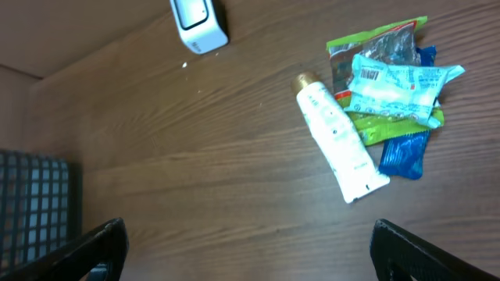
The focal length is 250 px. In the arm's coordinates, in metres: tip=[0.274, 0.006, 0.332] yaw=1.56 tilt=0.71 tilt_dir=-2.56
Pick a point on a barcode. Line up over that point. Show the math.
Barcode: pixel (370, 74)
Where the gripper would land: (341, 190)
Gap right in the image ~ 0.048 m
Gap up in the image ~ 0.158 m
Image right, in the arm's axes = (cos(yaw), sin(yaw)) = (cos(1.56), sin(1.56)) = (0.011, 1.000)
Image up, in the arm's axes = (-sin(yaw), cos(yaw)) = (-1.000, 0.011)
Move = gap right * image right + gap up * image up = 0.048 * (0.011, 1.000) + 0.158 * (-1.000, 0.011) = (-0.157, 0.050) m
Target = tip + move = (0.274, 0.006) + (-0.157, 0.050) = (0.117, 0.056) m
Length of the move = sqrt((-0.157)**2 + 0.050**2) = 0.165 m
Already lined up (within 0.02 m)? 0.165 >= 0.02, so no
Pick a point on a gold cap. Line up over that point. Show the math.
Gold cap: pixel (306, 78)
Where the gripper would land: (341, 190)
Gap right in the image ~ -0.045 m
Gap up in the image ~ 0.178 m
Image right, in the arm's axes = (cos(yaw), sin(yaw)) = (cos(1.56), sin(1.56)) = (0.011, 1.000)
Image up, in the arm's axes = (-sin(yaw), cos(yaw)) = (-1.000, 0.011)
Move = gap right * image right + gap up * image up = -0.045 * (0.011, 1.000) + 0.178 * (-1.000, 0.011) = (-0.178, -0.043) m
Target = tip + move = (0.274, 0.006) + (-0.178, -0.043) = (0.096, -0.037) m
Length of the move = sqrt((-0.178)**2 + (-0.043)**2) = 0.183 m
Already lined up (within 0.02 m)? 0.183 >= 0.02, so no
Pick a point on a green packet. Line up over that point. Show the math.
Green packet: pixel (379, 128)
Where the gripper would land: (341, 190)
Gap right in the image ~ 0.056 m
Gap up in the image ~ 0.091 m
Image right, in the arm's axes = (cos(yaw), sin(yaw)) = (cos(1.56), sin(1.56)) = (0.011, 1.000)
Image up, in the arm's axes = (-sin(yaw), cos(yaw)) = (-1.000, 0.011)
Move = gap right * image right + gap up * image up = 0.056 * (0.011, 1.000) + 0.091 * (-1.000, 0.011) = (-0.090, 0.057) m
Target = tip + move = (0.274, 0.006) + (-0.090, 0.057) = (0.184, 0.063) m
Length of the move = sqrt((-0.090)**2 + 0.057**2) = 0.107 m
Already lined up (within 0.02 m)? 0.107 >= 0.02, so no
